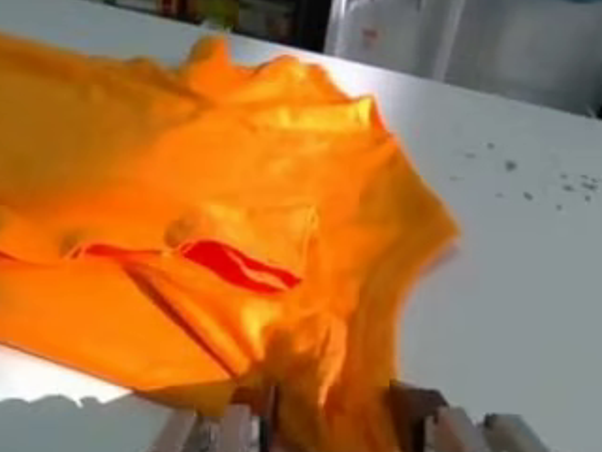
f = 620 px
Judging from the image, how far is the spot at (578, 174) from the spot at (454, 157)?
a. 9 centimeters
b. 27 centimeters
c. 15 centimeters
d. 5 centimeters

a.

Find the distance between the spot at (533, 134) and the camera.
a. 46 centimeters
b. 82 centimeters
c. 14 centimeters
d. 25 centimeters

a.

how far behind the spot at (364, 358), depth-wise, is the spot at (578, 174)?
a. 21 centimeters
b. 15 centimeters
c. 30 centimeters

b.

